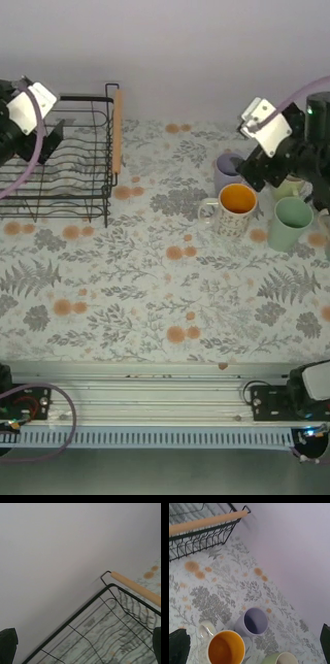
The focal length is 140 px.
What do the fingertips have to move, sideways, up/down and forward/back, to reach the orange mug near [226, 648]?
Left 9 cm, down 27 cm and forward 22 cm.

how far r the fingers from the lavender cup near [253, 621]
About 38 cm.

